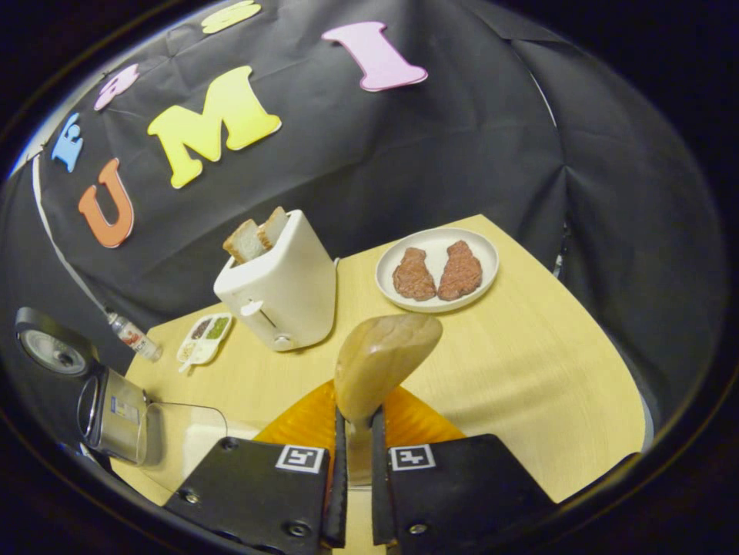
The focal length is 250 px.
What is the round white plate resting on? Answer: The light wooden table
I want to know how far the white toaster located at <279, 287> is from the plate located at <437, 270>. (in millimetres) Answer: 247 millimeters
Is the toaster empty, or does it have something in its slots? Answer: It has slices of bread sticking out of its slots.
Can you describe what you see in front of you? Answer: Your gripper is holding a wooden-looking object over a light wooden table with a white toaster, a plate with two brown meat-like pieces, a small divided dish and a bottle, in front of a black backdrop with colourful letters.
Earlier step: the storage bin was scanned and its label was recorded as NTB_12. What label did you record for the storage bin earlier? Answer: The storage bin's label was recorded as NTB_12.
